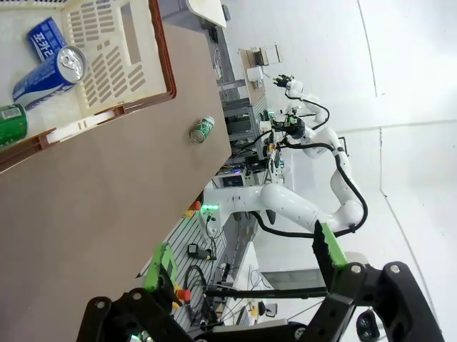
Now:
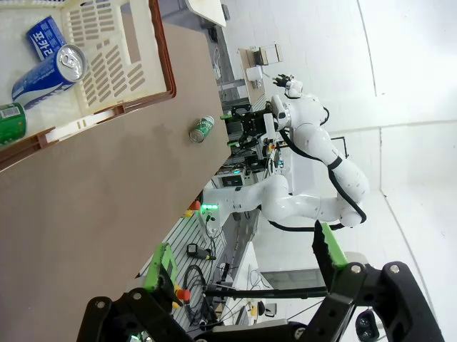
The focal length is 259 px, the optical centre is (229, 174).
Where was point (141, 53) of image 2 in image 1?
[141, 54]
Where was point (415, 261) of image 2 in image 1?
[416, 261]
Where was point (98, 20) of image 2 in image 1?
[98, 21]
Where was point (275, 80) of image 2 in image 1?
[275, 81]
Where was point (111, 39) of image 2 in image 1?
[111, 40]
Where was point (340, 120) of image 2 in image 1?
[340, 120]
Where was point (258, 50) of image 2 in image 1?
[259, 51]
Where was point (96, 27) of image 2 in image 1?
[96, 28]
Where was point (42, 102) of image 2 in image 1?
[43, 103]
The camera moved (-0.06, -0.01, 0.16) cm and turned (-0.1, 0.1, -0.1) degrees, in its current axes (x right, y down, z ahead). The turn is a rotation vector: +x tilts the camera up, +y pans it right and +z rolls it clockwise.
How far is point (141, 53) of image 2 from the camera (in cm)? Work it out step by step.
Same point in image 1: (141, 54)
Lens distortion: too large to triangulate
Depth ≈ 34.6 cm
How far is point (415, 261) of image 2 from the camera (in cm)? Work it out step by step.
Same point in image 1: (416, 261)
Lens distortion: too large to triangulate
Depth ≈ 279.4 cm
